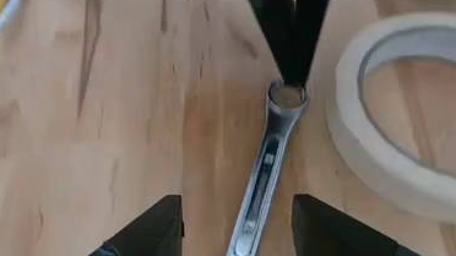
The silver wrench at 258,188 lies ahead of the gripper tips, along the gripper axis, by 2 inches.
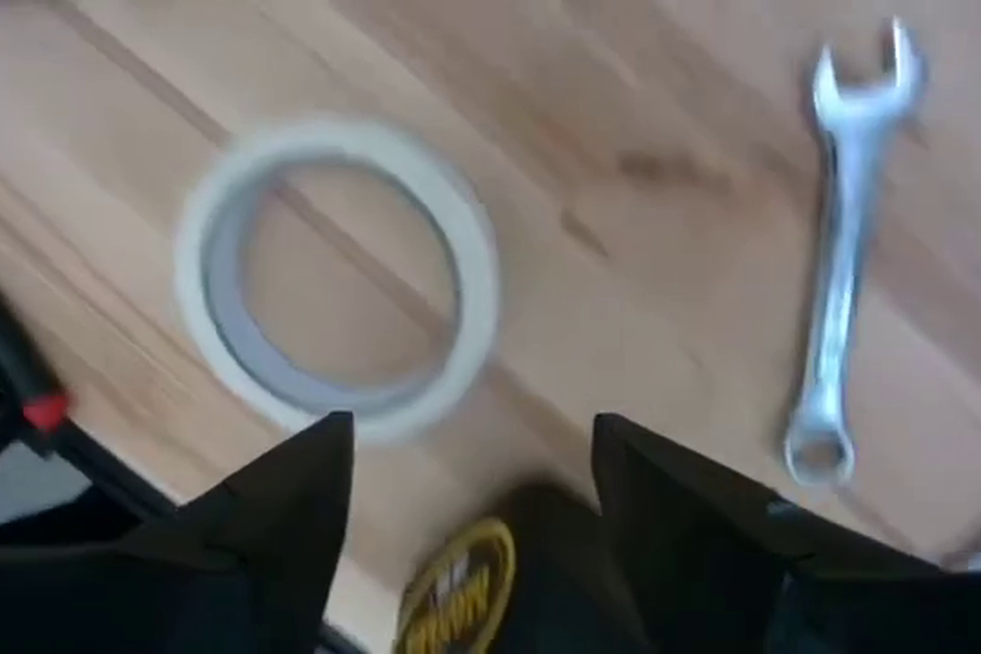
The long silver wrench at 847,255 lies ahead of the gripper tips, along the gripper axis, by 2 inches.
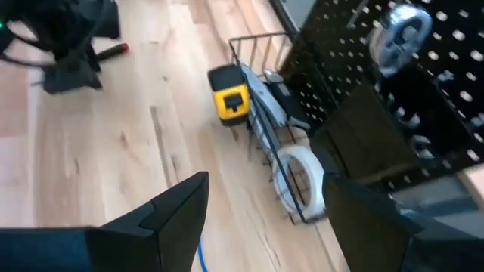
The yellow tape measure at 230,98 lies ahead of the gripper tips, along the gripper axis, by 9 inches.
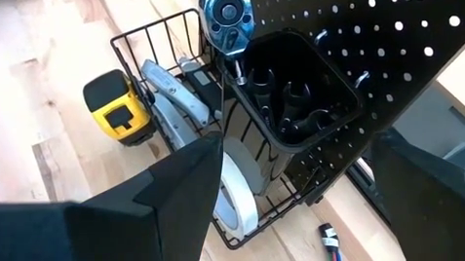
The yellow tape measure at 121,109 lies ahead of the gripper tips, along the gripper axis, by 8 inches.
